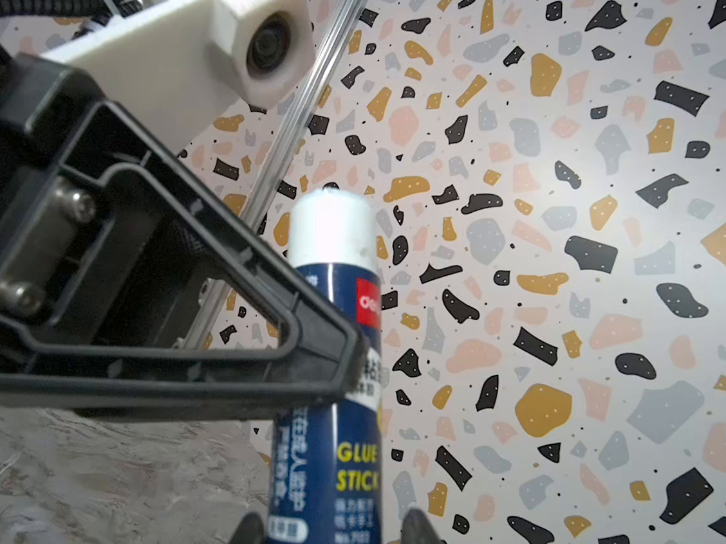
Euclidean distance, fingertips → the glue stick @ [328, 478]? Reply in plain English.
The Euclidean distance from the gripper fingertips to the glue stick @ [328, 478] is 0.6 in.
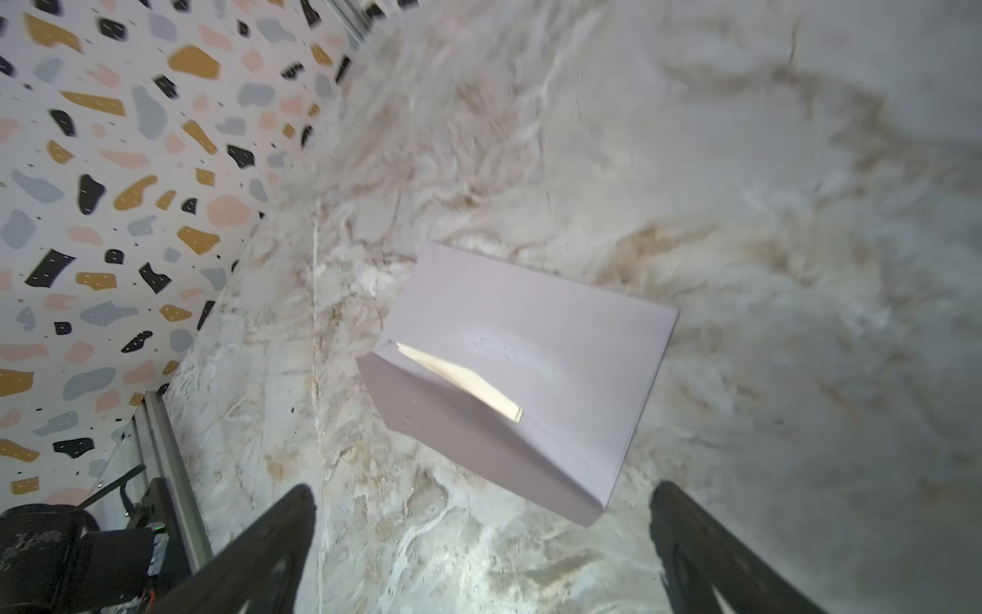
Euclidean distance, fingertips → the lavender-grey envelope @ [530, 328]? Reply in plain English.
The Euclidean distance from the gripper fingertips to the lavender-grey envelope @ [530, 328] is 6.0 in.
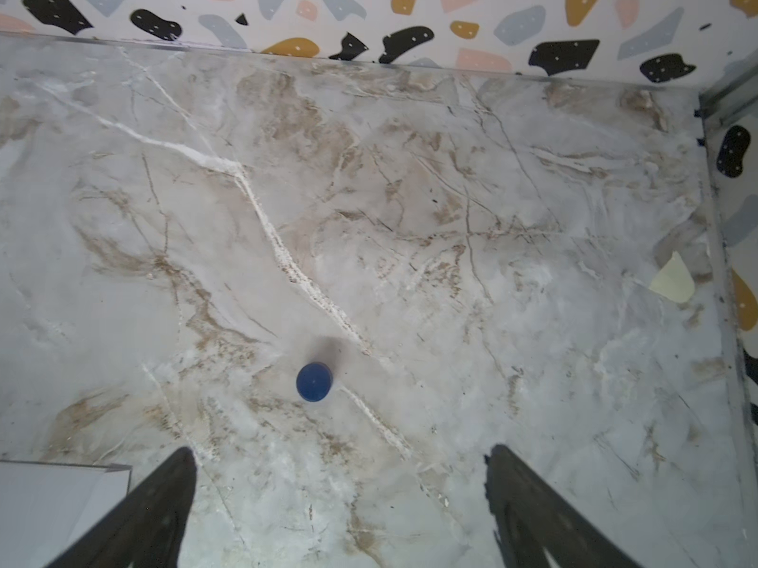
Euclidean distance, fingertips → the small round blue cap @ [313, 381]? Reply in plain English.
The Euclidean distance from the gripper fingertips to the small round blue cap @ [313, 381] is 5.2 in.
